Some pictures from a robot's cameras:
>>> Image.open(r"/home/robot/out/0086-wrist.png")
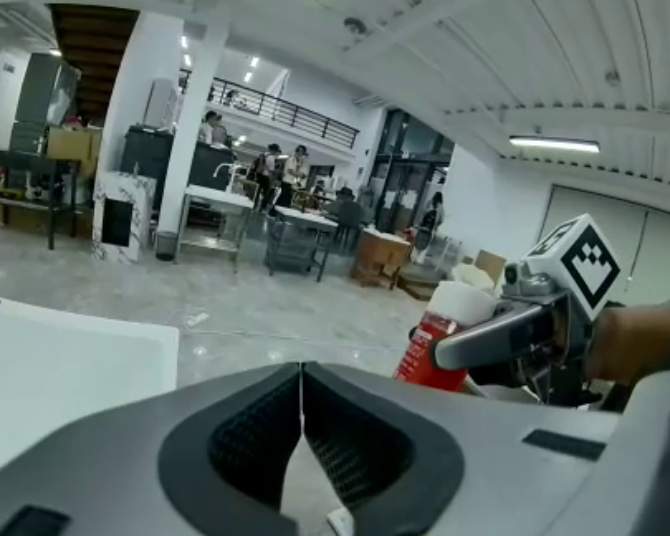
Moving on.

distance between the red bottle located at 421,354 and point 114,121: 3.31 m
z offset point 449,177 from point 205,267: 2.88 m
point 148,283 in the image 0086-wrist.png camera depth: 1.74 m
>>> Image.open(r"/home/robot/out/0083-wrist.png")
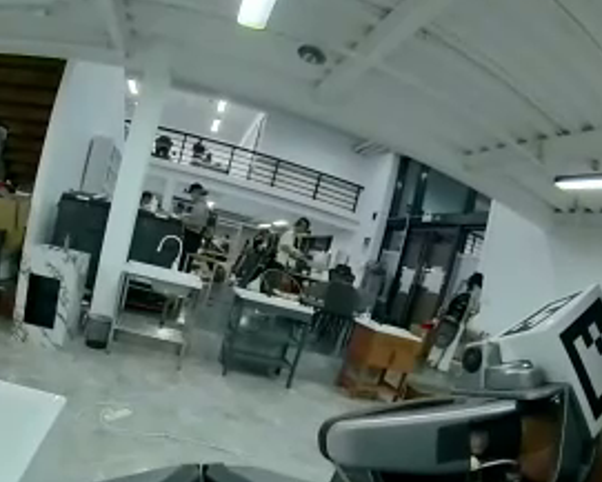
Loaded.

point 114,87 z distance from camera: 4.03 m
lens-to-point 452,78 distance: 2.67 m
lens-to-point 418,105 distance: 3.28 m
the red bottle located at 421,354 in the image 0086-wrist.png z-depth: 0.21 m
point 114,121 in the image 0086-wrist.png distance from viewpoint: 1.79 m
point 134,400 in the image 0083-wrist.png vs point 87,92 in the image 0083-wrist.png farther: point 87,92 in the image 0083-wrist.png
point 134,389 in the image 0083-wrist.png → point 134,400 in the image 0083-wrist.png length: 0.16 m
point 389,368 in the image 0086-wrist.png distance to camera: 1.86 m
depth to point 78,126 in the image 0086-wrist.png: 1.62 m
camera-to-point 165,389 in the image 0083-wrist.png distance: 2.11 m
